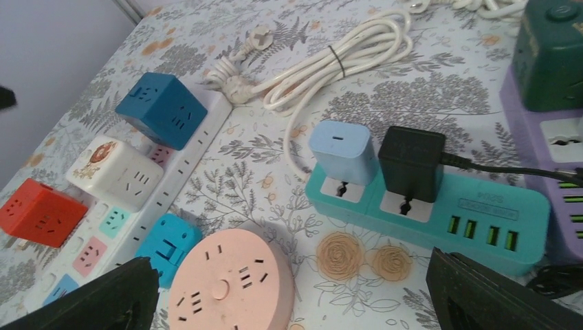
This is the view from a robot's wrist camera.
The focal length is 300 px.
(1) Of the long white power strip seen at (189, 168) and the purple power strip seen at (551, 138), how many sit further right in the photo than the purple power strip seen at (551, 138): none or one?
Solution: none
(2) Which of the red cube adapter seen at (37, 212) or the purple power strip seen at (551, 138) could be slid left, as the camera sees it, without getting any closer to the other?
Solution: the red cube adapter
(3) If the dark blue cube adapter seen at (161, 108) were pushed toward the right edge of the photo, would it get horizontally farther from the black square plug?
Solution: no
(4) Suppose the red cube adapter seen at (37, 212) slid a tiny bit right within the picture. Would its on-screen distance from the pale blue square adapter seen at (342, 150) grow?
Solution: no
(5) Should someone push the dark green cube socket rightward, as the camera sees it, to bring it within the gripper's reach?
Solution: no
(6) Where should a robot be, left or right of the dark green cube socket, to push it away from the side edge of the picture it's nearest?
Solution: right
